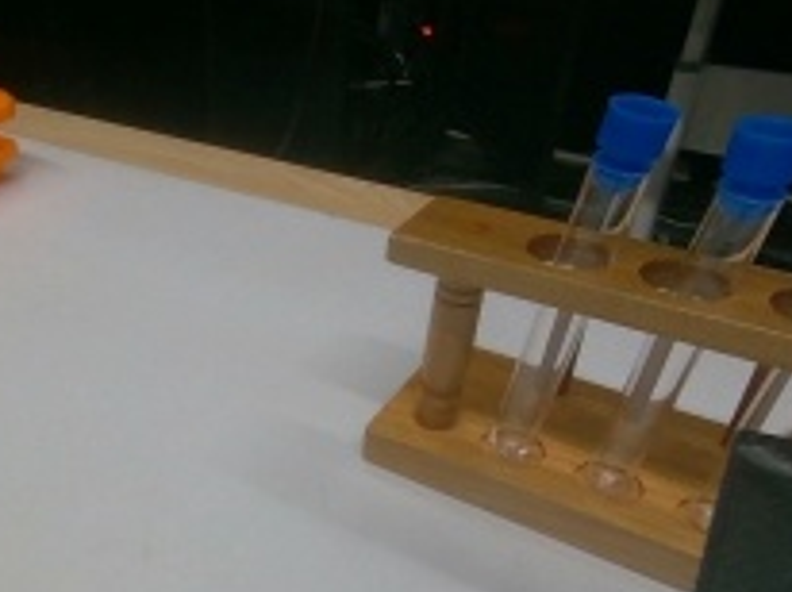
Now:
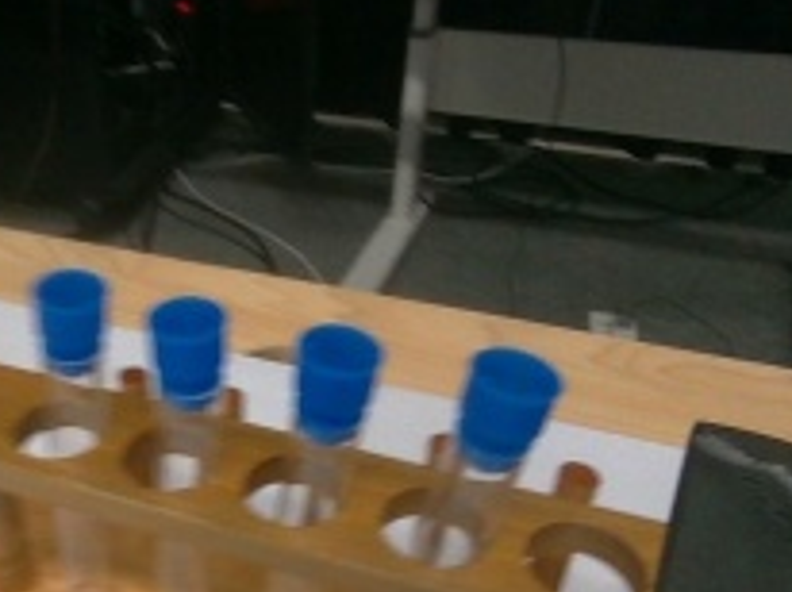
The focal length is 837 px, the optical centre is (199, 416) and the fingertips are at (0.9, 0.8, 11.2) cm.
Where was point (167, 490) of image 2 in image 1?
[697, 300]
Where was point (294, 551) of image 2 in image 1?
out of view
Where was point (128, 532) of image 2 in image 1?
[579, 389]
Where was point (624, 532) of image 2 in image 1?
out of view
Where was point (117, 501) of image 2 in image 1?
[647, 304]
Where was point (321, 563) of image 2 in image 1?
out of view
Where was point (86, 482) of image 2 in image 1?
[613, 287]
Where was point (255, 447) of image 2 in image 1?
[768, 281]
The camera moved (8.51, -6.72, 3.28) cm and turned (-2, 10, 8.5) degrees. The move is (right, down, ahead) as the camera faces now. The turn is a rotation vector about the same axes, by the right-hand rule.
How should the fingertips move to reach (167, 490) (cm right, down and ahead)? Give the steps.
Match in image 1: (697, 300)
Lens distortion: small
With the camera's turn undone = (697, 300) rotated by (2, -10, -8.5) degrees = (497, 224)
Shift in x = 497 - 167 = 330 px
Pixels from centre = 497 - 199 = 298 px
Depth = (focal length * move right - pixels from centre * move ahead) / shift = (837 * 8.51 - 298 * 3.28) / 330 = (7122.87 - 977.44) / 330 = 6145.43 / 330 = 18.6 cm
Right of the camera = (x - centre x) * depth / focal length = (167 - 199) * 18.6 / 837 = -0.7 cm
Down from the camera = (y - centre y) * depth / focal length = (490 - 416) * 18.6 / 837 = 1.6 cm
Offset = (right, down, depth) - fingertips = (-0.7, 1.6, 18.6) - (0.9, 0.8, 11.2) = (-1.6, 0.8, 7.4) cm
Between the fingers? no
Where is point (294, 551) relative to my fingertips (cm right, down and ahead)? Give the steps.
Match in image 1: out of view, so can't triangulate
Depth ~ 17.2 cm
Right of the camera = (x - centre x) * depth / focal length = (294 - 199) * 17.2 / 837 = 2.0 cm
Down from the camera = (y - centre y) * depth / focal length = (551 - 416) * 17.2 / 837 = 2.8 cm
Offset = (right, down, depth) - fingertips = (2.0, 2.8, 17.2) - (0.9, 0.8, 11.2) = (1.1, 2.0, 6.0) cm
Between the fingers? no
